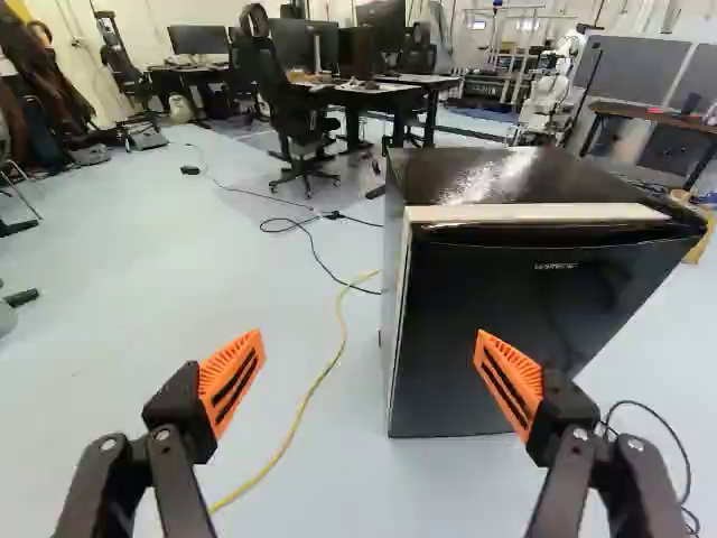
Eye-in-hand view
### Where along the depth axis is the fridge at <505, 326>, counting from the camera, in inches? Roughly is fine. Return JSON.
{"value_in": 21}

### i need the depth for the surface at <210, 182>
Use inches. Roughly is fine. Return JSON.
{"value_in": 101}

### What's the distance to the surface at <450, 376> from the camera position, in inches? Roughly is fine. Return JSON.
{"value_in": 25}

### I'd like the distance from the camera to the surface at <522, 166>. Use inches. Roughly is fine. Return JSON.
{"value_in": 23}

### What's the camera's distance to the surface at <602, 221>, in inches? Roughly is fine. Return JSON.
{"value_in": 16}

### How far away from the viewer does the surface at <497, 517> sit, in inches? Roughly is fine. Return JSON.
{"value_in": 29}

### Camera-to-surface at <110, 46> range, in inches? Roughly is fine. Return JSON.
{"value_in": 145}

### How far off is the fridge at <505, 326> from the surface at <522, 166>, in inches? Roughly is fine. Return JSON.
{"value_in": 14}

